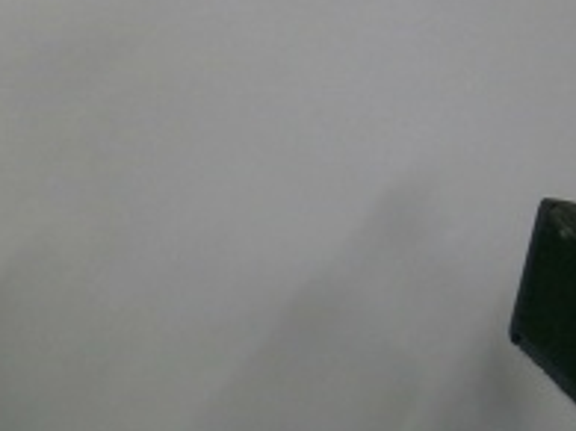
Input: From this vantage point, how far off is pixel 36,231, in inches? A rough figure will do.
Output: The camera is 5 in from pixel 36,231.
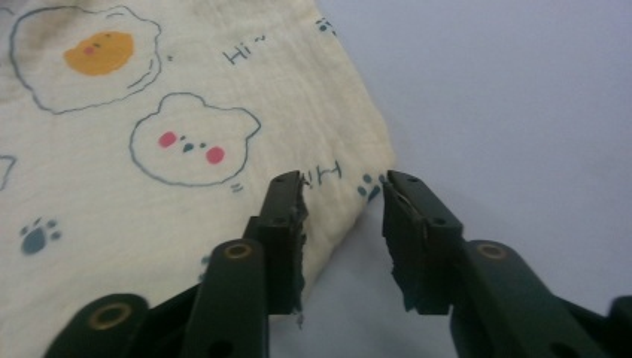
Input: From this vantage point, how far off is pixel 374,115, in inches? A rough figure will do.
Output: The camera is 5 in from pixel 374,115.
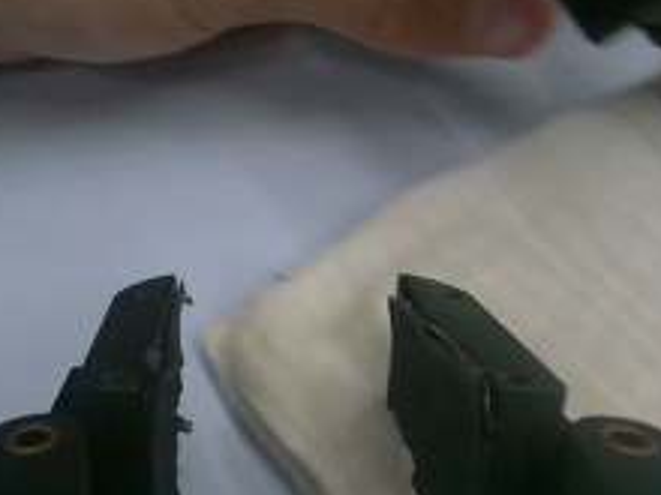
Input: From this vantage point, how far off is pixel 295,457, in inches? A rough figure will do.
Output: The camera is 5 in from pixel 295,457.
